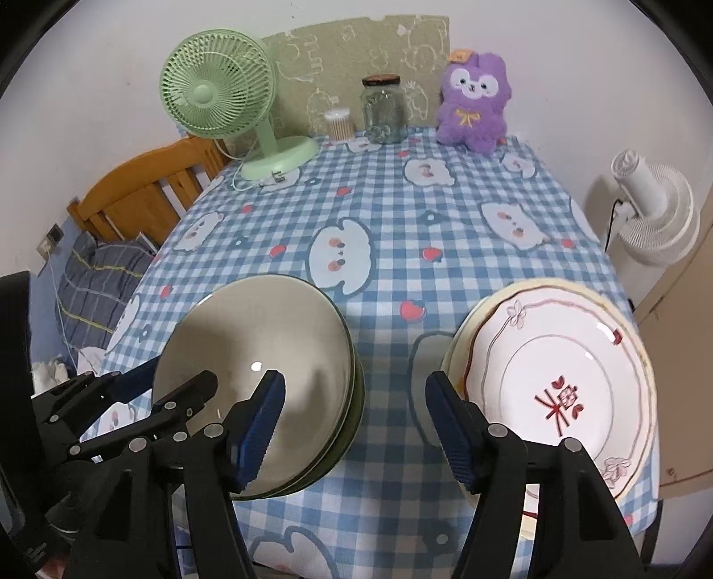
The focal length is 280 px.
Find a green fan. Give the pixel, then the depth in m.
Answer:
[223, 102], 0.319 m

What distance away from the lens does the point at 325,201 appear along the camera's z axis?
392 millimetres

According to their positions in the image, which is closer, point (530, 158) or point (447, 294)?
point (447, 294)

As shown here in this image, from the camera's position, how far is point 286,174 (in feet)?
1.545

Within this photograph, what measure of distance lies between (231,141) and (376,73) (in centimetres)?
39.9

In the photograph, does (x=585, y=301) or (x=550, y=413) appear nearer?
(x=550, y=413)

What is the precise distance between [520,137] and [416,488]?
69.8 cm

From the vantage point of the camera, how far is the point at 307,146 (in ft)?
1.643

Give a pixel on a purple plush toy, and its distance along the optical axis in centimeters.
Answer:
(473,102), 37.8 centimeters

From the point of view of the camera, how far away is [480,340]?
0.548 feet

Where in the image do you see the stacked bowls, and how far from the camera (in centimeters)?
(268, 356), 16.5 centimeters

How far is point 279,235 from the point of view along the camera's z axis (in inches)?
14.04

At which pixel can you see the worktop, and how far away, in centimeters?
[379, 214], 35.1 centimeters

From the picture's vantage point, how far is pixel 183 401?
12.0cm

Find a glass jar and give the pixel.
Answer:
(384, 111)

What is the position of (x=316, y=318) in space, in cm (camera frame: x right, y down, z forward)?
(-2.2, 1.5, 14.7)

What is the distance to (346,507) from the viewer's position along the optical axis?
6.15 inches

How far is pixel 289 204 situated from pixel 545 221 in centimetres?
37.8

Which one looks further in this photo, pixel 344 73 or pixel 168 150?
pixel 168 150

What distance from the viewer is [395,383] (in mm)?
214

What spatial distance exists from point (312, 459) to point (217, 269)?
1.018ft

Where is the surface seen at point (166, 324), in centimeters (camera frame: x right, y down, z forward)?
(-24.7, 4.2, 29.4)
